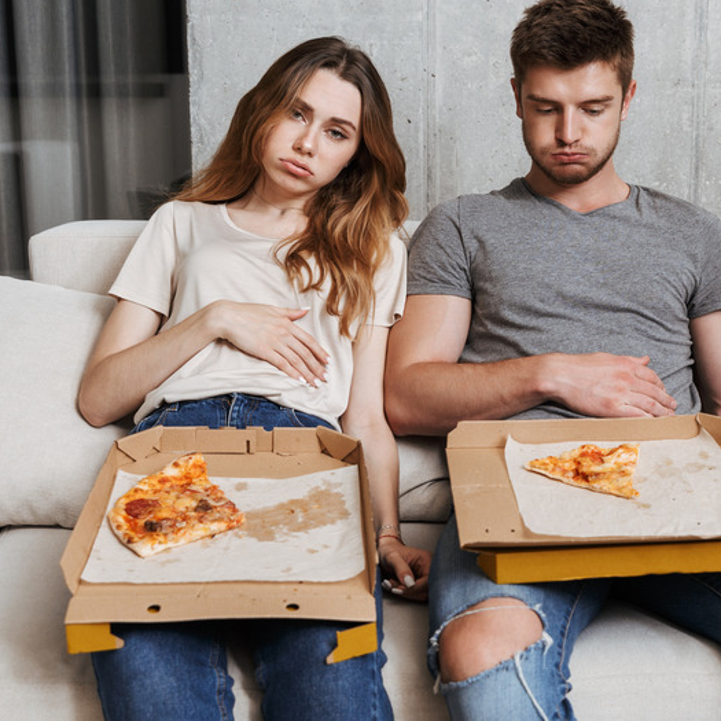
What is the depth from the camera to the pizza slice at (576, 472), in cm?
143.3
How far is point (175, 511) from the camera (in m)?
1.31
